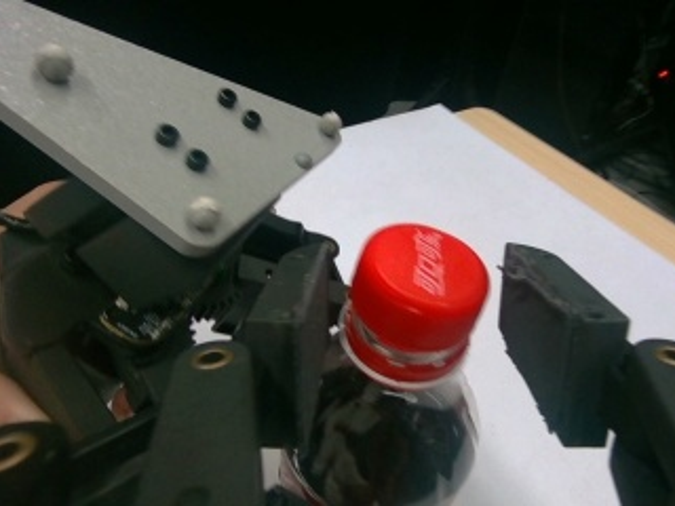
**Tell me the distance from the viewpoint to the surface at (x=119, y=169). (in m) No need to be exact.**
~0.07 m

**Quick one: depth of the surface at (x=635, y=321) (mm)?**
~361 mm

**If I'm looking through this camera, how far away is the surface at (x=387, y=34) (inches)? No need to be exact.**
~52 in

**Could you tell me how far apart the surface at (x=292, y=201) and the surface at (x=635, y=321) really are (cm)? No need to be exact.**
~33 cm

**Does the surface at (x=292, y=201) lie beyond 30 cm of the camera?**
yes

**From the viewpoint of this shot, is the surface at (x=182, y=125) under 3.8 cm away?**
no

